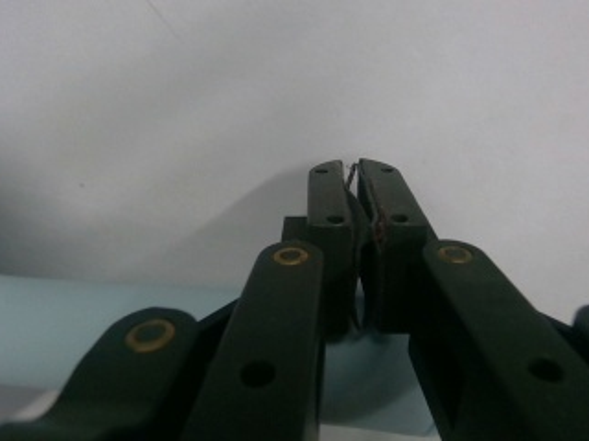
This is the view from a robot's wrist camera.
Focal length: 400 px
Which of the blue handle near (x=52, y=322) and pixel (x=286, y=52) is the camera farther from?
pixel (x=286, y=52)
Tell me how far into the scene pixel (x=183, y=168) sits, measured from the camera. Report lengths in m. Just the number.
0.108
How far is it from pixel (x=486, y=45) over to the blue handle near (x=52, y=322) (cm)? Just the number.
12.9
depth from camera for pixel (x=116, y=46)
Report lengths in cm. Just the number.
10.9
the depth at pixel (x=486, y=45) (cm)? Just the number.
11.1
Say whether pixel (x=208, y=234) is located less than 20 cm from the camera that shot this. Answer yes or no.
Yes
